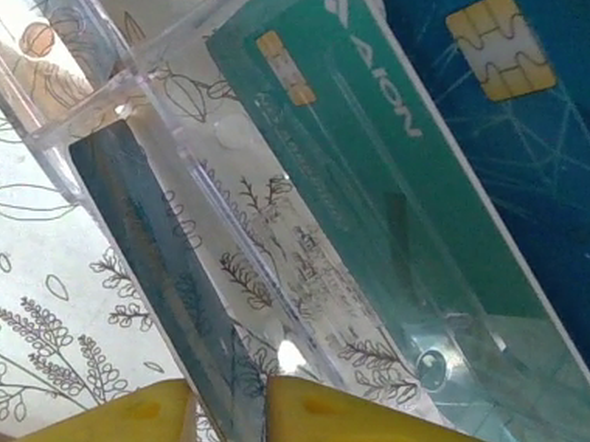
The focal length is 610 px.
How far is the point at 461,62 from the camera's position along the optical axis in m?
0.07

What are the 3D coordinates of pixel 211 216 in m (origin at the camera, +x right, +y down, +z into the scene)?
(-0.019, -0.001, 0.135)

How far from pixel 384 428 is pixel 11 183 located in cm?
9.6

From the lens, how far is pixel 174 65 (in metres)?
0.13

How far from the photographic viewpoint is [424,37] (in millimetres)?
71

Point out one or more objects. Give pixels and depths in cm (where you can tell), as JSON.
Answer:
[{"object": "rack", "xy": [112, 98], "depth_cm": 12.6}, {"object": "credit card", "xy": [170, 264]}]

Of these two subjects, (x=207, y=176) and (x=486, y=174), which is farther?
(x=207, y=176)

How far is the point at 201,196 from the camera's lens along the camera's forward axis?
0.13 metres

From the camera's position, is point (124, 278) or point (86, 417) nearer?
point (86, 417)

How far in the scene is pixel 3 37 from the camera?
0.12m

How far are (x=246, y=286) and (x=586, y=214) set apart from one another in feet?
0.28

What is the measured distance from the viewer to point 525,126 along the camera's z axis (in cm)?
6.9

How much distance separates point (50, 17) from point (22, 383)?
8.5 cm

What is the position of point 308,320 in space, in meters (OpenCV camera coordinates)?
(0.003, 0.023, 0.144)

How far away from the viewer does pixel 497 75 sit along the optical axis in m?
0.07

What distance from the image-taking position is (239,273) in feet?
0.46

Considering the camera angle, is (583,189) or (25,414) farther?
(25,414)
